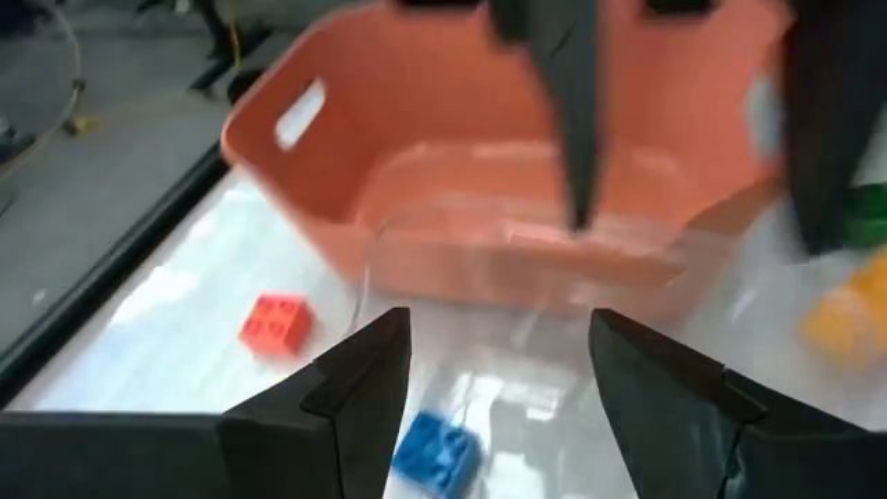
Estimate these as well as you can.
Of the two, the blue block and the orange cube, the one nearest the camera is the blue block.
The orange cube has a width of 41 mm.
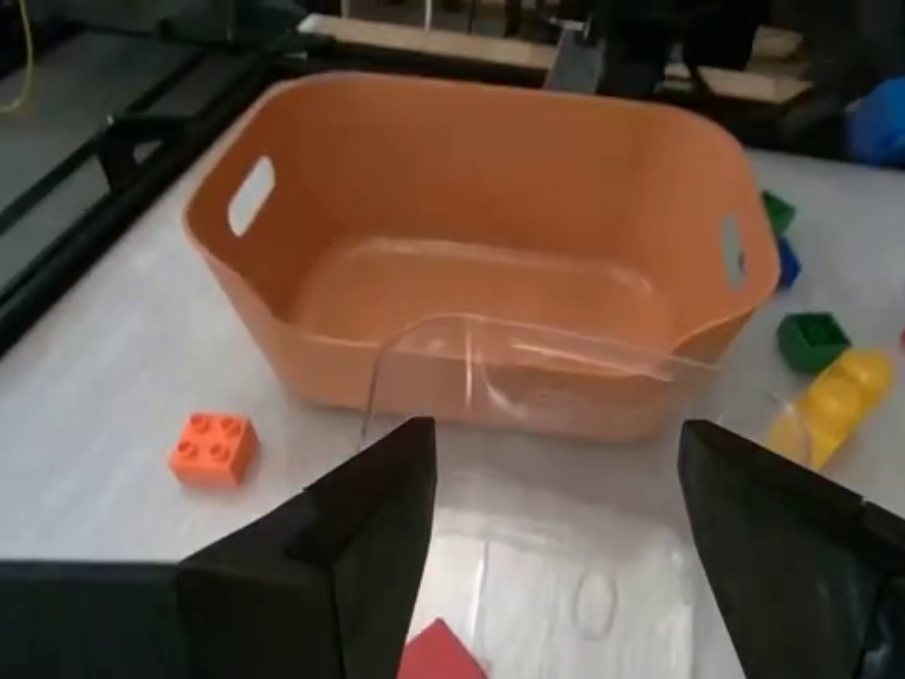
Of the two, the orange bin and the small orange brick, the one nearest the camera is the small orange brick.
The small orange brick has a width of 40 mm.
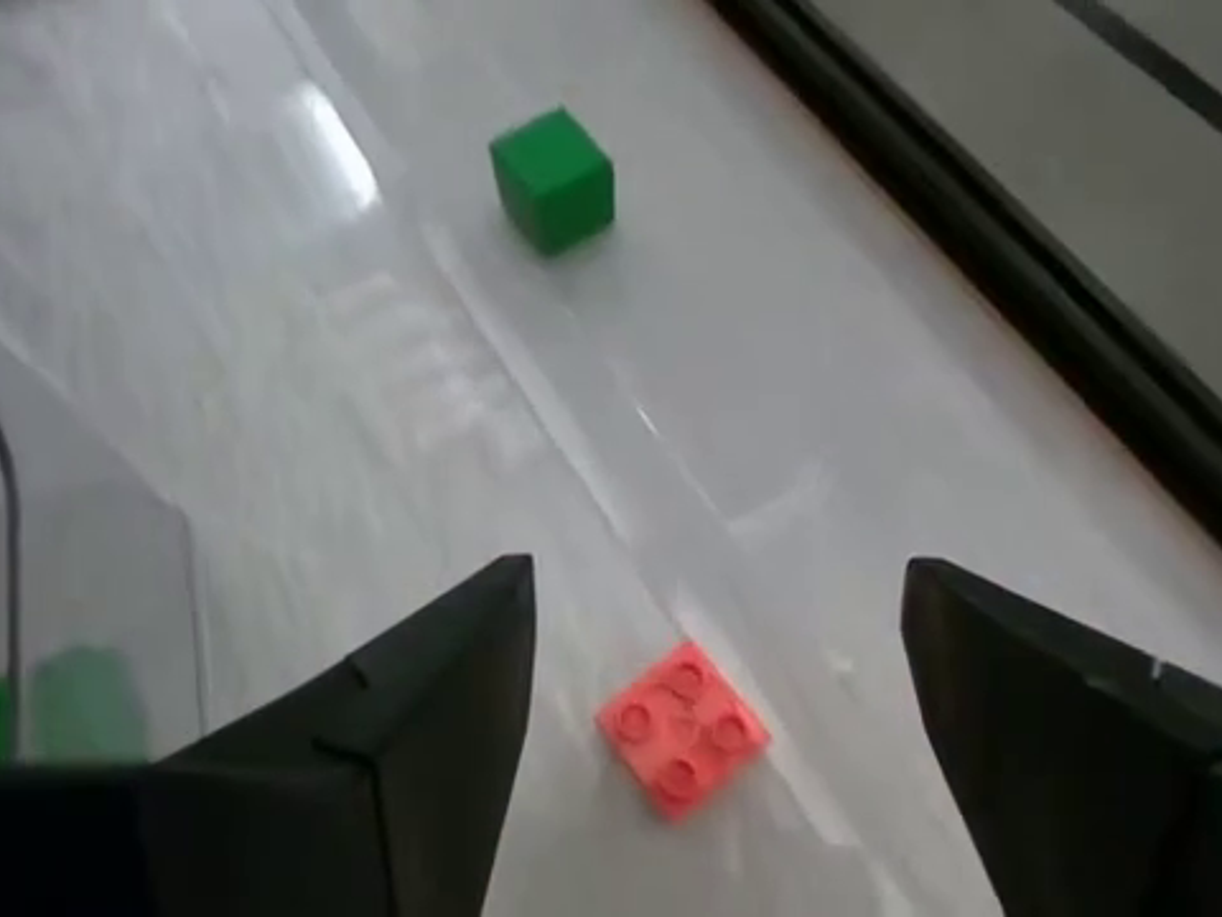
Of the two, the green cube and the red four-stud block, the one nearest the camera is the red four-stud block.
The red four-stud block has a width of 33 mm.
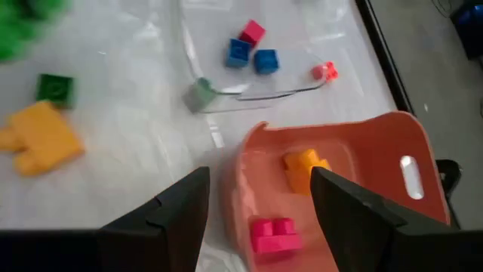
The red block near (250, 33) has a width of 30 mm.
